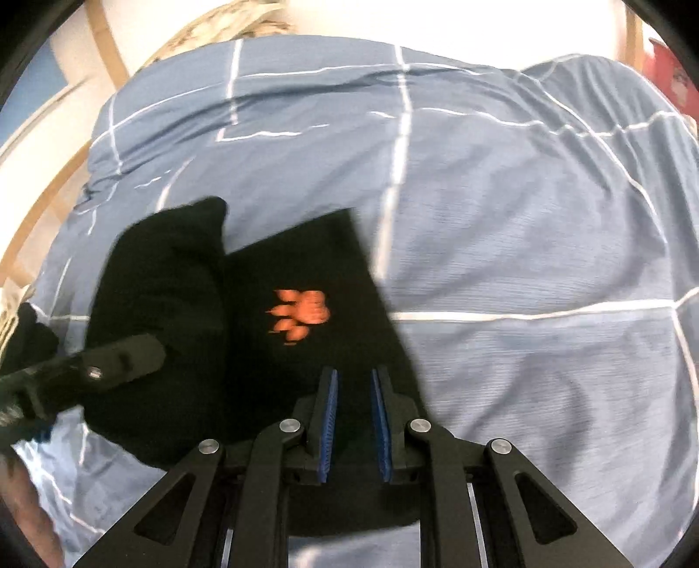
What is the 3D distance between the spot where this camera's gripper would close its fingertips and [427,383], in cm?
5.6

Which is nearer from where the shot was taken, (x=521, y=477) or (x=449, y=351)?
(x=521, y=477)

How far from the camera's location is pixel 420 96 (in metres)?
0.349

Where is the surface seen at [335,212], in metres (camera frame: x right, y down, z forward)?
(-0.014, -0.072, 0.213)

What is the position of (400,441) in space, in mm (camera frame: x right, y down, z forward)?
(14, 41, 70)

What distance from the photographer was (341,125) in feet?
0.929

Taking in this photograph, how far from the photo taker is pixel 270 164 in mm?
250

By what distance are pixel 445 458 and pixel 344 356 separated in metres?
0.115

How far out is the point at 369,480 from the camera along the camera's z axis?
0.130m

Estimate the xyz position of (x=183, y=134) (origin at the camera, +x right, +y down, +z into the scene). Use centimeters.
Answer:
(-34.0, -33.4, 38.6)

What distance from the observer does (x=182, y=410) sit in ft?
0.299

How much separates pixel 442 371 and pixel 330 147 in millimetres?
241

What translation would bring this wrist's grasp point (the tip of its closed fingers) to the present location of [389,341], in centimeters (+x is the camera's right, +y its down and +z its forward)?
(2.3, -1.0, 4.4)

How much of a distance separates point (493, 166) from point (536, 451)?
0.248 meters

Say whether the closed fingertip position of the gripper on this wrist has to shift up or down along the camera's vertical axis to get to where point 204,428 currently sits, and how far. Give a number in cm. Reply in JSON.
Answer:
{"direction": "down", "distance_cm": 2.0}

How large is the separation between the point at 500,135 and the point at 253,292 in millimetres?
322

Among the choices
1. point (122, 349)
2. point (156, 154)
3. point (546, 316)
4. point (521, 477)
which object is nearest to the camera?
point (521, 477)

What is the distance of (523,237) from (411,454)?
193 millimetres

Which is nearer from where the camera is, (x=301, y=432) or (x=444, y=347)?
(x=301, y=432)

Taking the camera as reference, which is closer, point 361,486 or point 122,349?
point 122,349

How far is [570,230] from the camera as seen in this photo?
0.174 m

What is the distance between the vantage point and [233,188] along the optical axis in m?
0.240

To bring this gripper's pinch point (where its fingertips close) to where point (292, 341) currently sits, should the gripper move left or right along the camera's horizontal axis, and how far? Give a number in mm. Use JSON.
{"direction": "left", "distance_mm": 42}

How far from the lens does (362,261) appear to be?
198mm

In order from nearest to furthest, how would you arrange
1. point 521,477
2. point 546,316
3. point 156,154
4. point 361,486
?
1. point 521,477
2. point 361,486
3. point 546,316
4. point 156,154

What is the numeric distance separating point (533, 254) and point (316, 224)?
0.176 metres

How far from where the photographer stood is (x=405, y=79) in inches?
15.33
